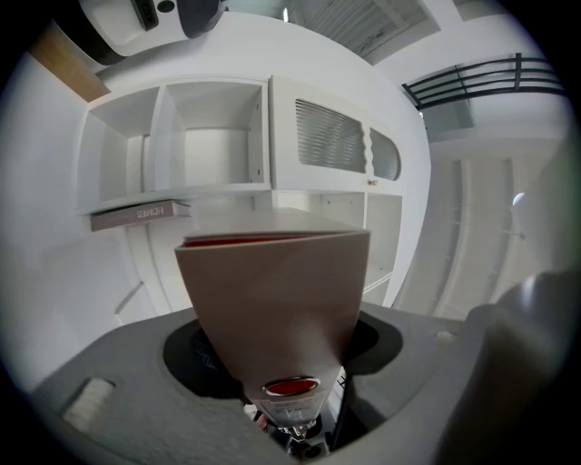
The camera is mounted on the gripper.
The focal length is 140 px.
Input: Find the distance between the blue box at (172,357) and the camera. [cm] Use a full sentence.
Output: I can't find the blue box in this picture.
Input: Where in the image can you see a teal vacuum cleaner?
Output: I don't see a teal vacuum cleaner.
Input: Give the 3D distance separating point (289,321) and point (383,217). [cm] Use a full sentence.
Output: As the crow flies, point (289,321) to point (383,217) is 79.6 cm.
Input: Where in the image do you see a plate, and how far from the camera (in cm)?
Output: The camera can't see the plate from here.
